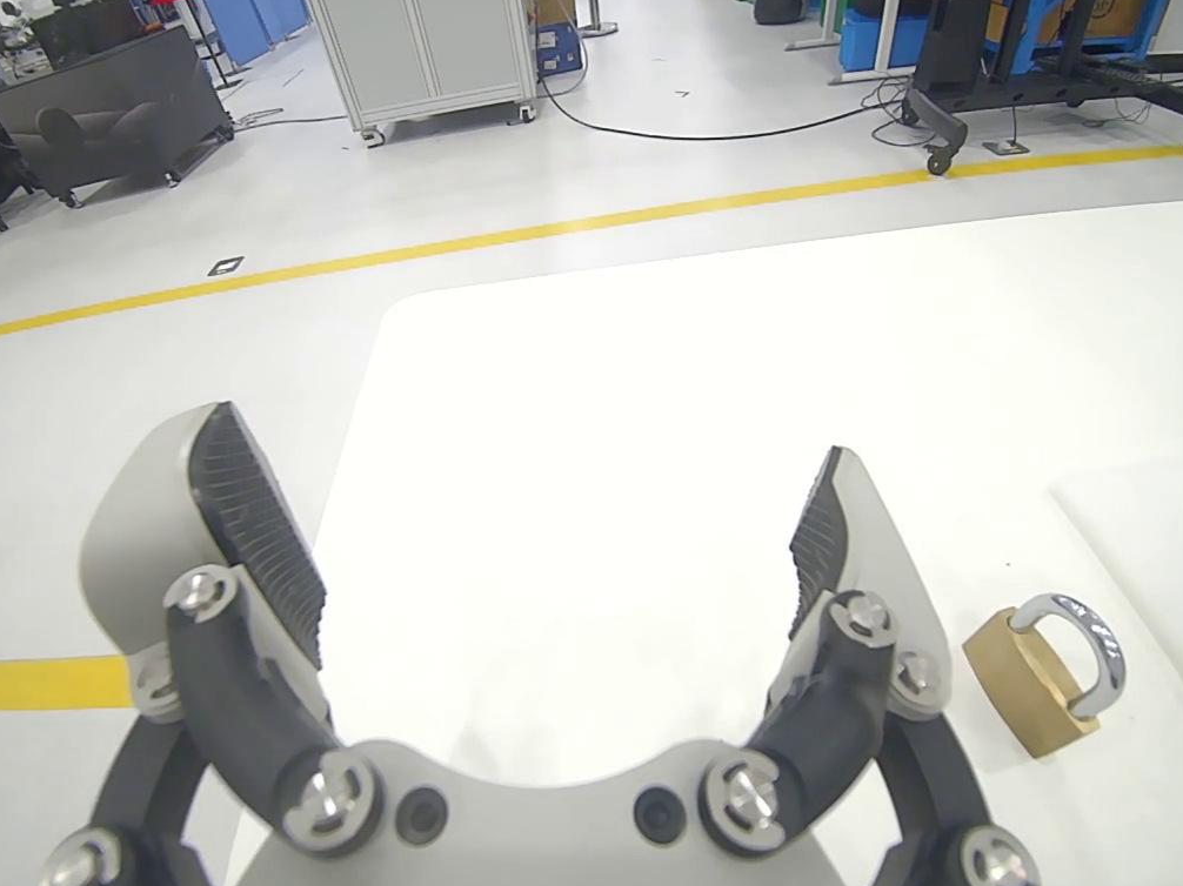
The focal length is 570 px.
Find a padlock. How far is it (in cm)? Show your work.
Pixel: (1033, 685)
Edge pixels: (1020, 607), (1087, 735)
Size in the image = sqrt((1087 - 1020)**2 + (735 - 607)**2) = 144 px
Actual size ~ 4.5 cm
Distance = focal length * actual size / size in the image = 570 * 4.5 / 144 = 17.8 cm
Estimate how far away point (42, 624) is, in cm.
117.2
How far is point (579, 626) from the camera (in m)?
0.255
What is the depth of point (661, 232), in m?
1.895
